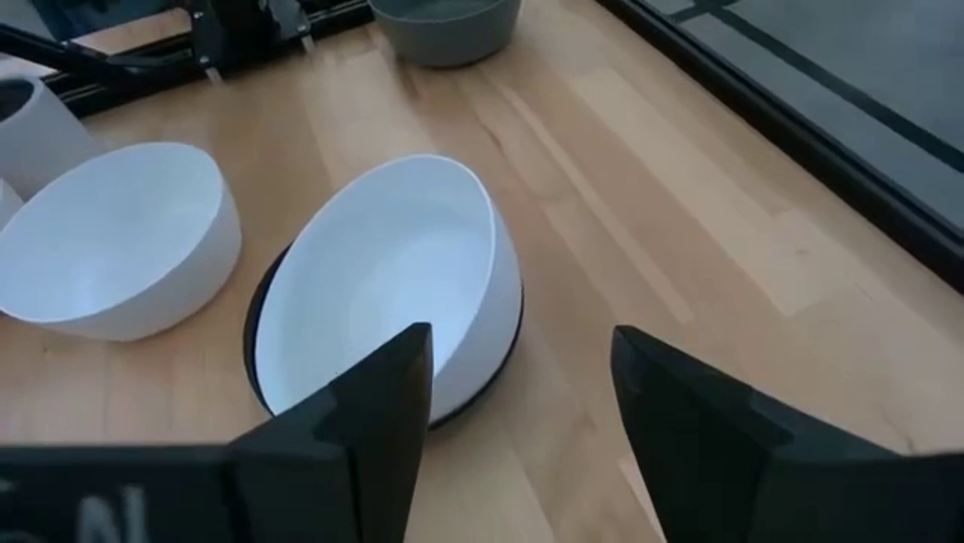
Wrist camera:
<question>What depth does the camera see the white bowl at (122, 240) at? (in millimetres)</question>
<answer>Around 394 mm.</answer>
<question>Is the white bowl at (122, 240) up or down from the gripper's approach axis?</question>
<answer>Down.</answer>
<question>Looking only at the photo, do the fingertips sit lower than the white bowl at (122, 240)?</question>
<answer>Yes.</answer>
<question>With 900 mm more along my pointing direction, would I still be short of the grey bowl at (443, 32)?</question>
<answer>No.</answer>
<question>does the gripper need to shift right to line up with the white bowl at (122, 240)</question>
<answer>No.</answer>
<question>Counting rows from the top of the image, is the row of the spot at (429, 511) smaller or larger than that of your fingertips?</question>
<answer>Larger.</answer>
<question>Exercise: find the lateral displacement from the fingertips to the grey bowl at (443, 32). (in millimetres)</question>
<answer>50 mm left.</answer>
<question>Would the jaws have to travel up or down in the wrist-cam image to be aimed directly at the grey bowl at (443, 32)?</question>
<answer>Up.</answer>
